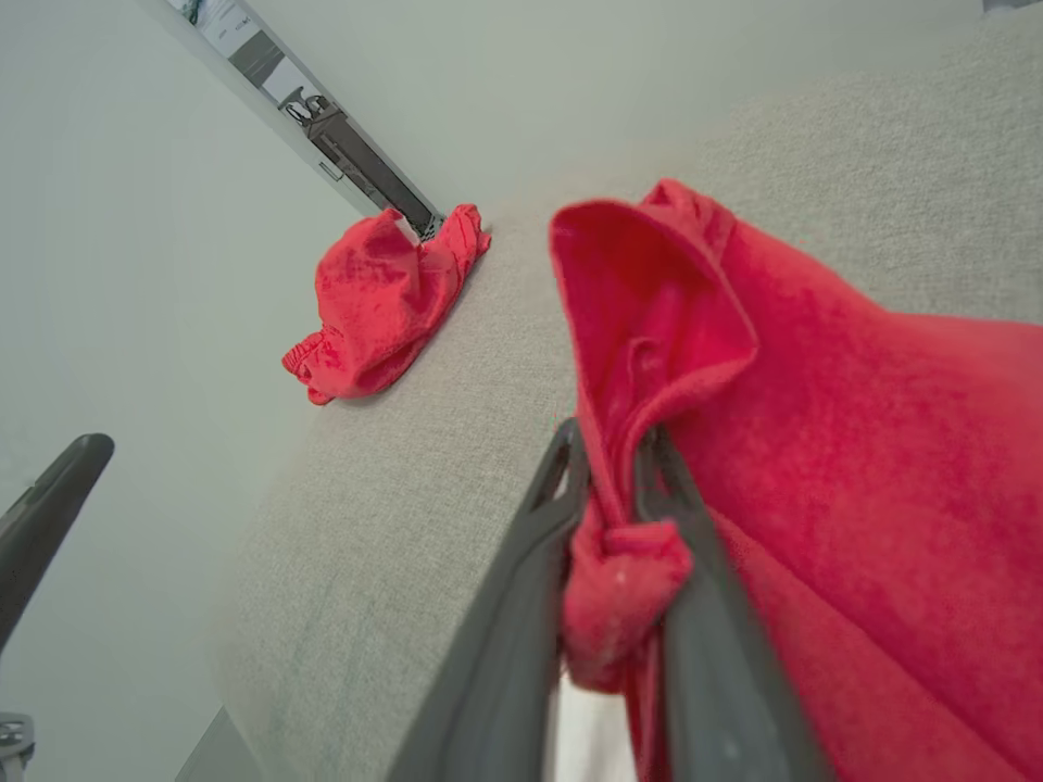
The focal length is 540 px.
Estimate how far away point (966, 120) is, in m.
0.217
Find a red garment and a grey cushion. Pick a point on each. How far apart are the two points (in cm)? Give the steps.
Red garment: pixel (390, 280), depth: about 38.1 cm
Grey cushion: pixel (1038, 183), depth: about 17.7 cm
Difference across the image: about 29.4 cm
Depth difference = 38.1 - 17.7 = 20.4 cm
Straight-line distance = sqrt(difference across the image^2 + depth difference^2) = sqrt(29.4^2 + 20.4^2) = 35.8 cm
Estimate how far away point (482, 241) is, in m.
0.453
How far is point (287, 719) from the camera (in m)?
0.261
